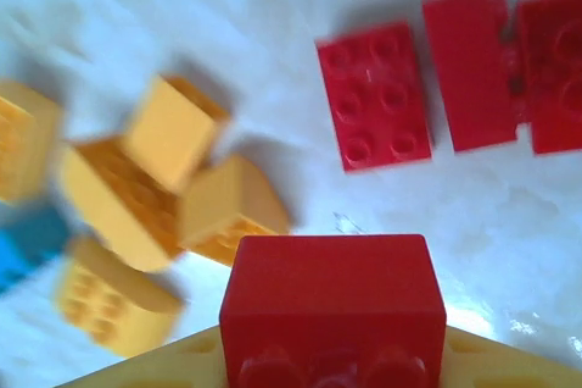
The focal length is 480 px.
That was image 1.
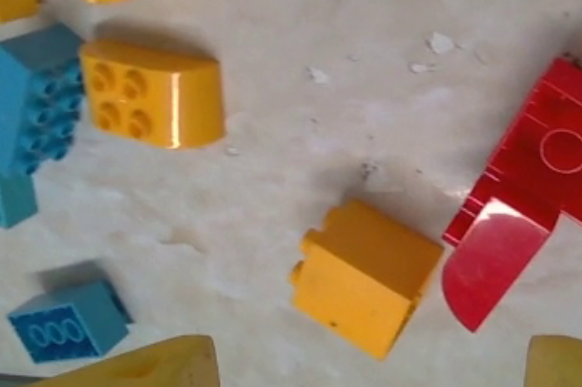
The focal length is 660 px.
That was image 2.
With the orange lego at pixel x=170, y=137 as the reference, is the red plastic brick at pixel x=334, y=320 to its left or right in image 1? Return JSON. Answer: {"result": "right"}
